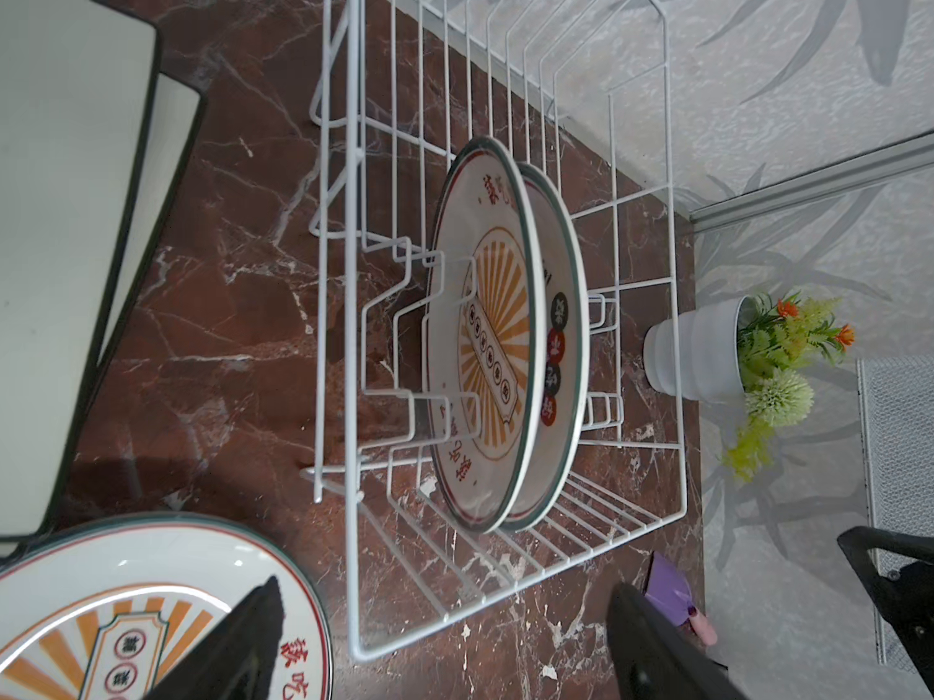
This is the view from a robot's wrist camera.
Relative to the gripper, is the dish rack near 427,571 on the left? yep
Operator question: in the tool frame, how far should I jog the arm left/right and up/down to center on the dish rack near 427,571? left by 1.0 centimetres, then down by 19.7 centimetres
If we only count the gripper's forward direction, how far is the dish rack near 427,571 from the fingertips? 17.0 centimetres
